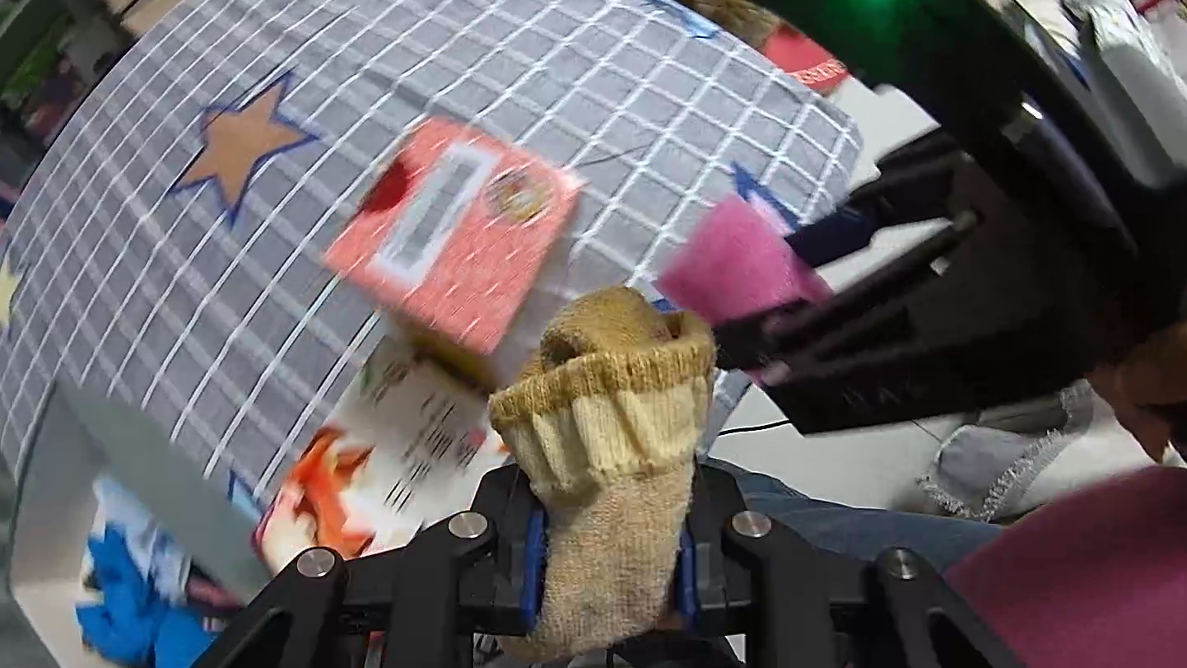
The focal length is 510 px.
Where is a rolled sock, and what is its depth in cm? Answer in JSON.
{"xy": [610, 464], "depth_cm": 7.7}
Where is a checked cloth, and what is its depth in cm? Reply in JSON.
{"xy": [486, 44], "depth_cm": 39.3}
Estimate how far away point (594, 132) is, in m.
0.376
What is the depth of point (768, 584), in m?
0.064
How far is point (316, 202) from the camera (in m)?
0.328
